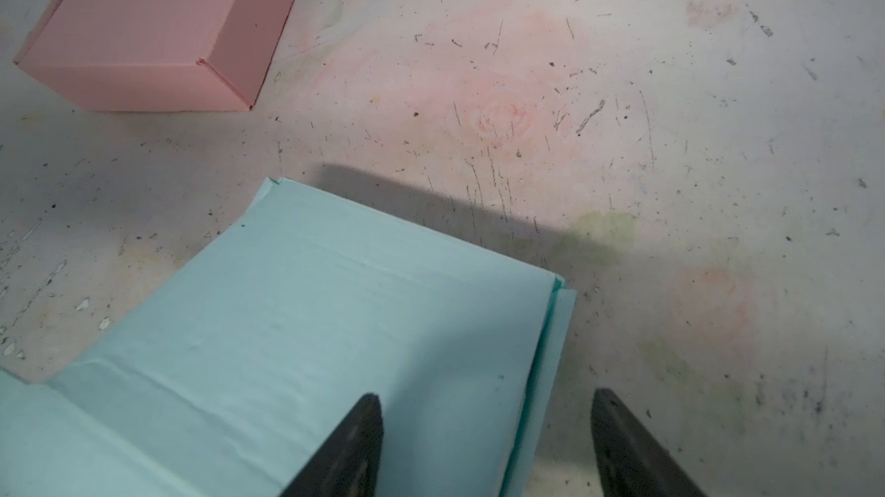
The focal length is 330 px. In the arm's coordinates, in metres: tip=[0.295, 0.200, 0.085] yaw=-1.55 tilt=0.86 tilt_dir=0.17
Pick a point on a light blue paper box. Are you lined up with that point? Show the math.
Light blue paper box: at (335, 344)
Spot straight below the gripper: (484, 405)
Gap right in the image ≈ -0.051 m
Gap up in the image ≈ 0.017 m
Image right, in the arm's axes = (cos(yaw), sin(yaw)) = (cos(-1.55), sin(-1.55)) = (0.021, -1.000)
Image up, in the arm's axes = (-sin(yaw), cos(yaw)) = (1.000, 0.021)
Move = gap right × image right + gap up × image up = -0.051 × (0.021, -1.000) + 0.017 × (1.000, 0.021) = (0.016, 0.051) m
Target = tip + move = (0.295, 0.200) + (0.016, 0.051) = (0.311, 0.251) m
Distance to move = √(0.016² + 0.051²) = 0.053 m
Lined up (within 0.02 m)? 0.053 ≥ 0.02, so no
